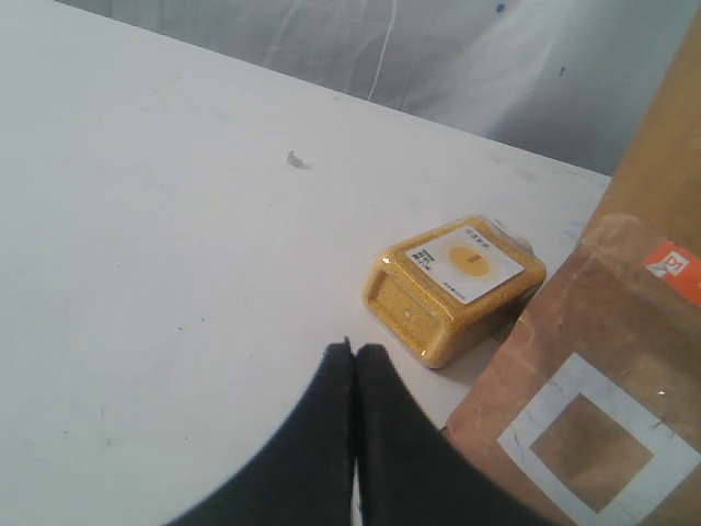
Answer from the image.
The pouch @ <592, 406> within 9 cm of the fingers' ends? no
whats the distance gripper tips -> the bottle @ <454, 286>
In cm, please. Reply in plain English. 26.4 cm away.
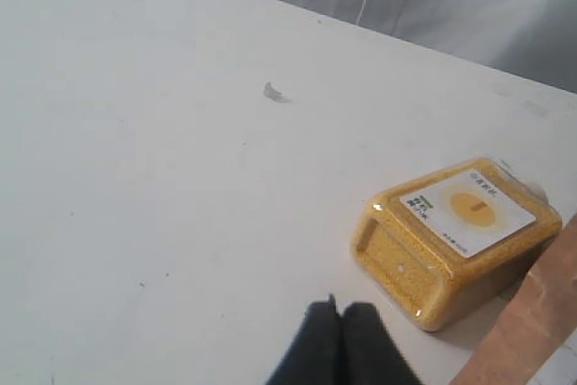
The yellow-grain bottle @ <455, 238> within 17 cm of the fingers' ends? no
